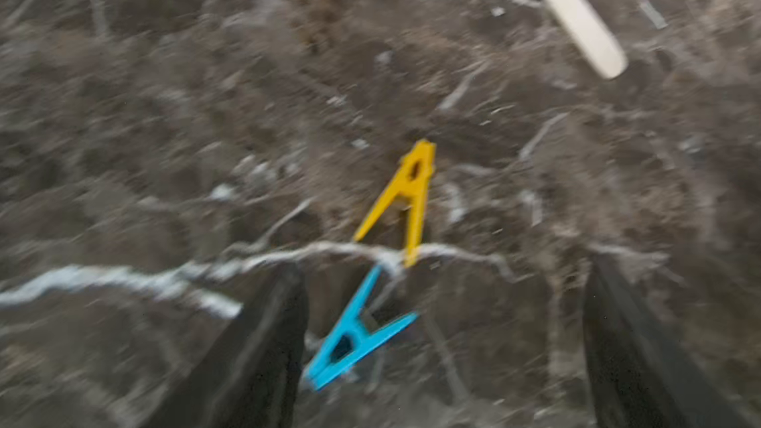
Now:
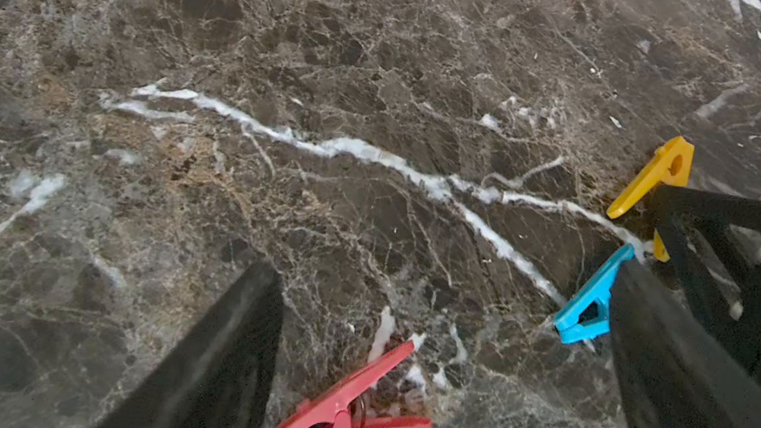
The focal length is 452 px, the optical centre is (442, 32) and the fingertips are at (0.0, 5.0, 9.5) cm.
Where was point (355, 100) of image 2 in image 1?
[59, 225]
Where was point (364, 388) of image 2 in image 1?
out of view
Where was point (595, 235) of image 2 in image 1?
[347, 265]
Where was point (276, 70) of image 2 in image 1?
out of view
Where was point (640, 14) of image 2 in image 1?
[377, 27]
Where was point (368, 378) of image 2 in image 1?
out of view
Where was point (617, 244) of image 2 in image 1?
[369, 266]
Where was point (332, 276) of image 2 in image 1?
[52, 426]
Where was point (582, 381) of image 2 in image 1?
[345, 415]
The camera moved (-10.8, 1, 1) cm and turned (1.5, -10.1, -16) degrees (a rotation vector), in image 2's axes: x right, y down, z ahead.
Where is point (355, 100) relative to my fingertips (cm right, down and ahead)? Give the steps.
Match in image 1: (59, 225)
Lens distortion: small
Without the rotation = (59, 225) rotated by (-1.5, 10.1, 16) degrees = (143, 124)
Disparity in x = 143 − 355 = -212 px
Pixels from centre = 143 − 442 = -299 px
Depth = (focal length × move right − pixels from centre × move ahead) ÷ disparity = (452 × (-10.8) − (-299) × 1) ÷ (-212) = (-4881.6 − (-299)) ÷ (-212) = -4582.6 ÷ (-212) = 21.6 cm
Right of the camera ≈ -4.2 cm
Down from the camera ≈ 3.1 cm
From the fingertips = (right, down, depth) − fingertips = (-4.2, 3.1, 21.6) − (0.0, 5.0, 9.5) = (-4.2, -1.9, 12.1) cm
Between the fingers? no
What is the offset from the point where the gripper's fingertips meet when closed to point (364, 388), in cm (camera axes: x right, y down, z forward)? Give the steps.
Match in image 1: out of view, so can't triangulate
Depth by eye ≈ 16.5 cm
Right of the camera ≈ -2.9 cm
Down from the camera ≈ 12.2 cm
From the fingertips = (right, down, depth) − fingertips = (-2.9, 12.2, 16.5) − (0.0, 5.0, 9.5) = (-2.9, 7.2, 7.0) cm
Between the fingers? no
